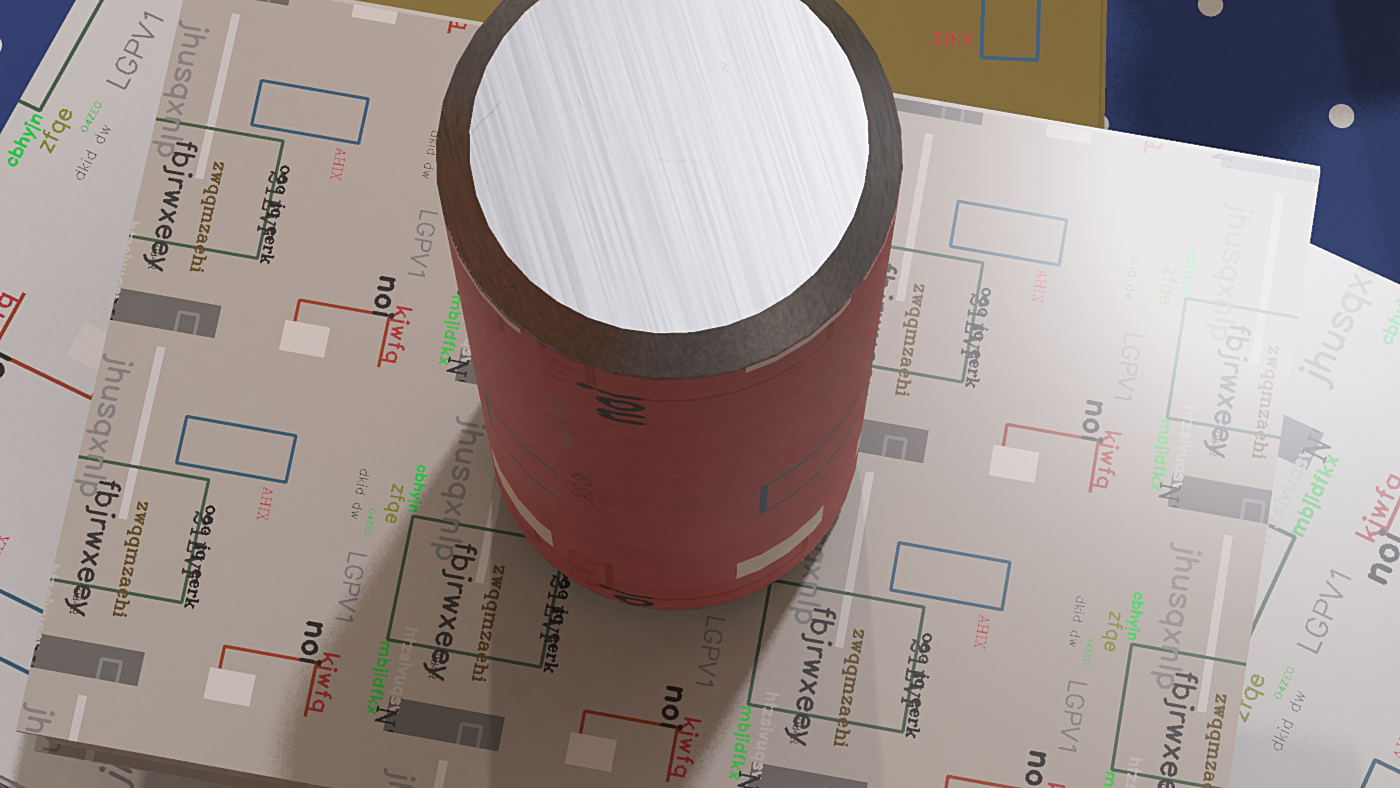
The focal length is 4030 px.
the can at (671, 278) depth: 17.7 inches
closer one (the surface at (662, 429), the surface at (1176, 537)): The surface at (662, 429)
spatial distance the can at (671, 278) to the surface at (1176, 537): 6.0 inches
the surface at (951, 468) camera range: 22.9 inches
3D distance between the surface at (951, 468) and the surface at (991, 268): 1.2 inches
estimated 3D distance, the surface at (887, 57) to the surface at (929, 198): 1.3 inches
